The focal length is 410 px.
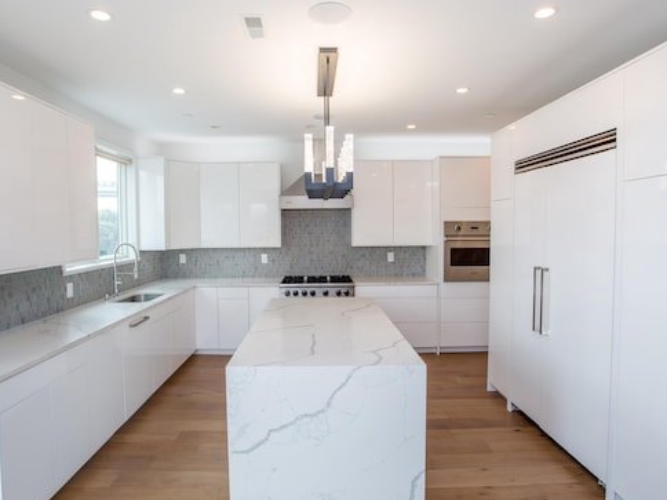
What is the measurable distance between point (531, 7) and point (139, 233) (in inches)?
162

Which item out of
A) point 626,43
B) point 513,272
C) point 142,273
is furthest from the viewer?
point 142,273

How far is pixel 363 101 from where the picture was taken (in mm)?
3513

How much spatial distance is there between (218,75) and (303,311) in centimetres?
179

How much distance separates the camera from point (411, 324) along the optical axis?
15.6ft

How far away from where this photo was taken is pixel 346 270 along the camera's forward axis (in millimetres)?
5259

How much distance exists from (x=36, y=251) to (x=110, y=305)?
1.23 metres

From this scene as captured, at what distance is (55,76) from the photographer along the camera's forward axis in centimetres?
279

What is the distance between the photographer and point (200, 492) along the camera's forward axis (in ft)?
7.45

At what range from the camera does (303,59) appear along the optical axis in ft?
8.54

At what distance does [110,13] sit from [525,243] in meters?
2.92

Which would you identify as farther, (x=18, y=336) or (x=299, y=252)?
(x=299, y=252)

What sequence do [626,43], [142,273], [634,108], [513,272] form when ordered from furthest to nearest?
[142,273]
[513,272]
[626,43]
[634,108]

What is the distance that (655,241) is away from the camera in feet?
6.23

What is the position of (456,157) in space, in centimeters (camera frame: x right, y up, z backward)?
(140, 105, -471)

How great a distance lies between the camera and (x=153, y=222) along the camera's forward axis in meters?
4.50

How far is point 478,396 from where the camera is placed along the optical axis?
3.63m

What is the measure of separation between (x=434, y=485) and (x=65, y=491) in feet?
6.90

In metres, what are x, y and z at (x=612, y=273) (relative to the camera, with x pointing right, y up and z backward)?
(1.45, -0.12, -2.18)

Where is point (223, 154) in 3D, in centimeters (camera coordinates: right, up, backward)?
(-140, 121, -516)

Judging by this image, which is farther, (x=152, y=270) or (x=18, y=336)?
(x=152, y=270)

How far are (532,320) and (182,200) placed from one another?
378cm
